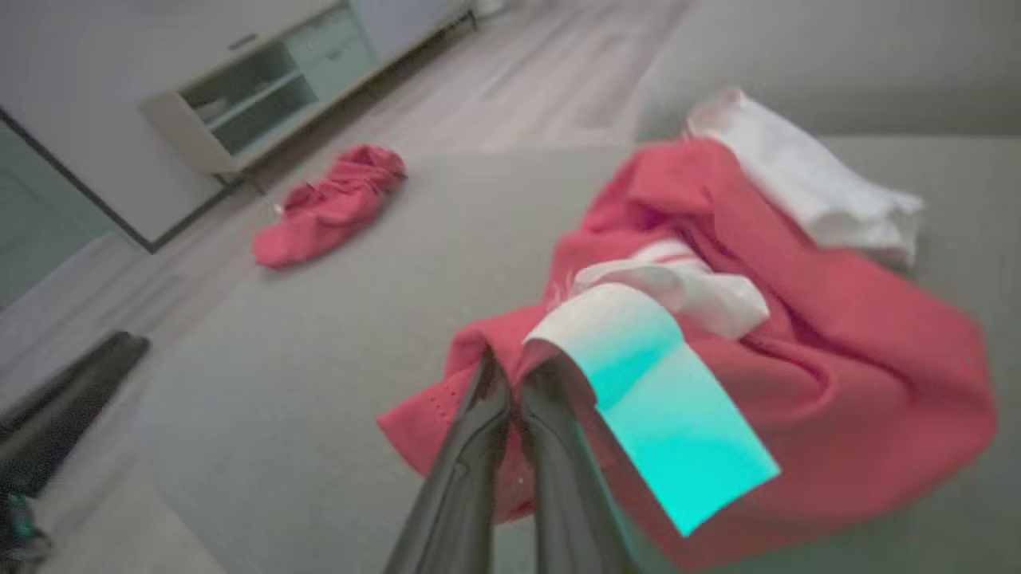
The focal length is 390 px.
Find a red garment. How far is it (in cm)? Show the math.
Position in the image: (331, 208)
Edges: (257, 261), (399, 155)
Span in the image = √((399 − 257)² + (261 − 155)²) = 177 px
Real span ≈ 21.1 cm
Depth = focal length × real span ÷ span in the image = 390 × 21.1 ÷ 177 = 46.5 cm
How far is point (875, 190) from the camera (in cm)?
18.6
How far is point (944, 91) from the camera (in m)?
0.376
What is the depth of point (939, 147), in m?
0.269
